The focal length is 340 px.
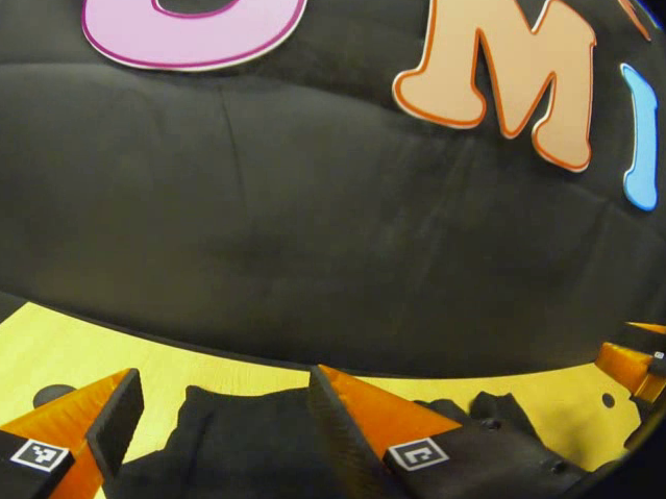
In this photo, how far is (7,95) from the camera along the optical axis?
0.636ft

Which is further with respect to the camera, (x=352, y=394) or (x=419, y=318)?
(x=419, y=318)

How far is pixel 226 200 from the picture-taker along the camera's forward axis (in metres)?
0.30

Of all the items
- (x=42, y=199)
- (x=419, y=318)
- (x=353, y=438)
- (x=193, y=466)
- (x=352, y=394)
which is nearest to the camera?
(x=353, y=438)

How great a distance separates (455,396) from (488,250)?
0.714 ft

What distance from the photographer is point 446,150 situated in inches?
12.55

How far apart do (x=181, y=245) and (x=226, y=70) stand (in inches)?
8.02

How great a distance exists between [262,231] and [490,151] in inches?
10.66

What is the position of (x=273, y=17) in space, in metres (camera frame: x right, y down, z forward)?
(-0.035, -0.247, 0.238)

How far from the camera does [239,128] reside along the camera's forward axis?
0.903 feet

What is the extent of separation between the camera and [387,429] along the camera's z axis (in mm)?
97

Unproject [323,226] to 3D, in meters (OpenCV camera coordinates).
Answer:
(-0.009, -0.026, 0.329)

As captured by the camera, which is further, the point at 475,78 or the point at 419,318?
the point at 419,318

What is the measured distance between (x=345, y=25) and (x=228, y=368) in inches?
16.24

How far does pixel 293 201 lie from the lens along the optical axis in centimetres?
31.3

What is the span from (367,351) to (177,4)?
1.638ft

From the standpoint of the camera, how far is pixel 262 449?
23.5 centimetres

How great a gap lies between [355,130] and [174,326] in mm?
316

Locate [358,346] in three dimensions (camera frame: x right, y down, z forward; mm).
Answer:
(37, 136, 402)

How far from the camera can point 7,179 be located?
0.759 ft

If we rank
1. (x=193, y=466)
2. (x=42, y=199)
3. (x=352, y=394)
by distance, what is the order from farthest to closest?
(x=42, y=199) → (x=193, y=466) → (x=352, y=394)

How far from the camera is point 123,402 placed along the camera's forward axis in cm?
9.8
